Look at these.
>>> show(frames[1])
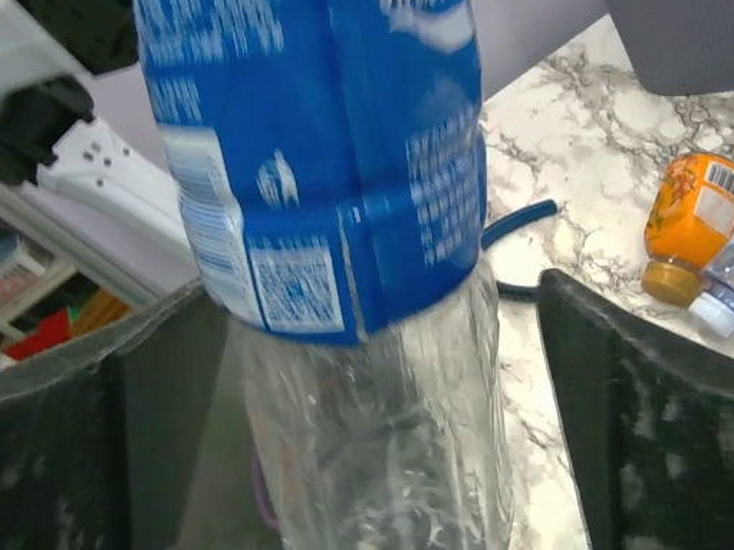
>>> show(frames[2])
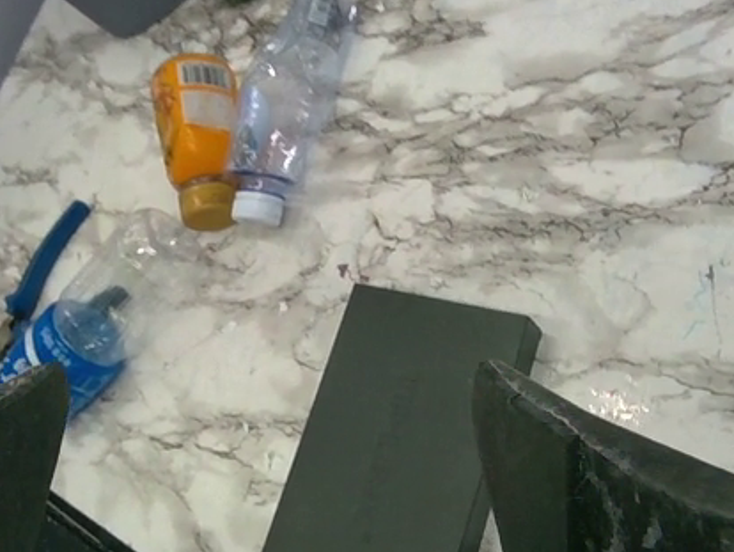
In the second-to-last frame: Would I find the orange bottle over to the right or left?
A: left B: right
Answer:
B
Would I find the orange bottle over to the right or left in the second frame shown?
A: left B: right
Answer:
A
